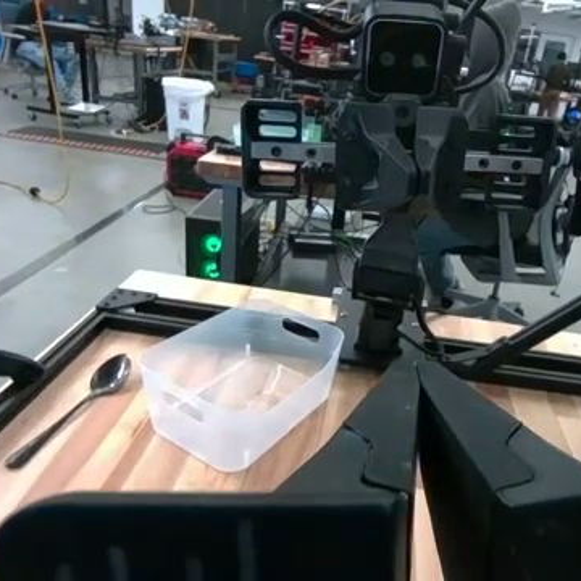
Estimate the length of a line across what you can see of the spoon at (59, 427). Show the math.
Physical size ~ 16.2 cm
Edge pixels: (20, 467), (128, 359)
Size in the image = sqrt((128 - 20)**2 + (467 - 359)**2) = 153 px
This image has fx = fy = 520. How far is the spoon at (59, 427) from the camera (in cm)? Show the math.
Depth = focal length * physical size / size in the image = 520 * 16.2 / 153 = 55.1 cm
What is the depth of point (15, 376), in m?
0.55
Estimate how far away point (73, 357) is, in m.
0.63
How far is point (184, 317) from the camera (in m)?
0.74
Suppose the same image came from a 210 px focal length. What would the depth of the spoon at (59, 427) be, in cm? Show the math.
Depth = focal length * physical size / size in the image = 210 * 16.2 / 153 = 22.2 cm
